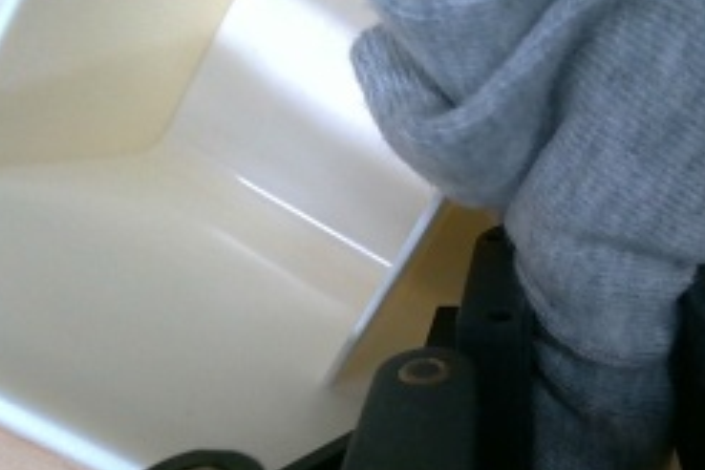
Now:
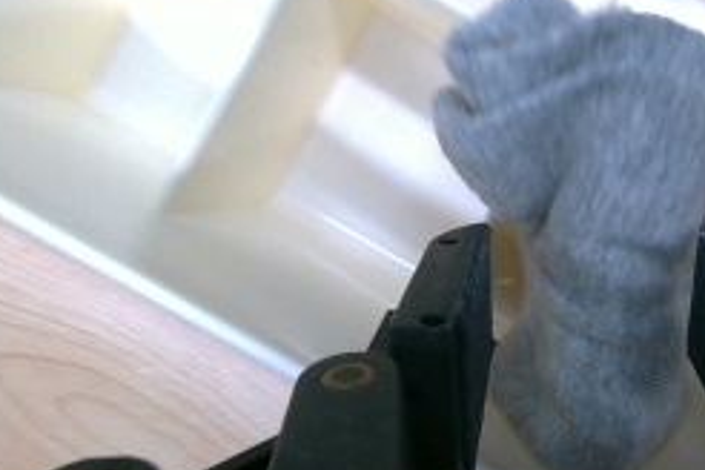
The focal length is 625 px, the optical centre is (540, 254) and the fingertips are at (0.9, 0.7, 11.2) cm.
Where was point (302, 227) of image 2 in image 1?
[206, 191]
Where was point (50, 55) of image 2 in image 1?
out of view
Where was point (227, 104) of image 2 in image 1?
[23, 4]
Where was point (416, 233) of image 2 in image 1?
[365, 202]
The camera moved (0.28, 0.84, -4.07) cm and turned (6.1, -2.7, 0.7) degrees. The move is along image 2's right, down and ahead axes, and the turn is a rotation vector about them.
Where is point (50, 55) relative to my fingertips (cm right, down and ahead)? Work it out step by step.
Same point in image 1: out of view, so can't triangulate
Estimated depth ≈ 15.3 cm
Right of the camera = (x - centre x) * depth / focal length = (50 - 540) * 15.3 / 625 = -12.0 cm
Down from the camera = (y - centre y) * depth / focal length = (55 - 254) * 15.3 / 625 = -4.9 cm
Offset = (right, down, depth) - fingertips = (-12.0, -4.9, 15.3) - (0.9, 0.7, 11.2) = (-12.9, -5.6, 4.1) cm
Between the fingers? no
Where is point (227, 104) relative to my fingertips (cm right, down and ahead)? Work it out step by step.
Same point in image 1: (23, 4)
Lens distortion: small
Corrected for the turn = (23, 4) rotated by (-6.1, 2.7, -0.7) degrees = (85, 91)
Disparity in x = 85 - 227 = -142 px
Pixels from centre = 85 - 540 = -455 px
Depth = (focal length * move right - pixels from centre * move ahead) / disparity = (625 * 0.28 - (-455) * (-4.07)) / (-142) = (175 - 1851.85) / (-142) = -1676.85 / (-142) = 11.8 cm
Right of the camera = (x - centre x) * depth / focal length = (227 - 540) * 11.8 / 625 = -5.9 cm
Down from the camera = (y - centre y) * depth / focal length = (104 - 254) * 11.8 / 625 = -2.8 cm
Offset = (right, down, depth) - fingertips = (-5.9, -2.8, 11.8) - (0.9, 0.7, 11.2) = (-6.8, -3.5, 0.6) cm
Between the fingers? no
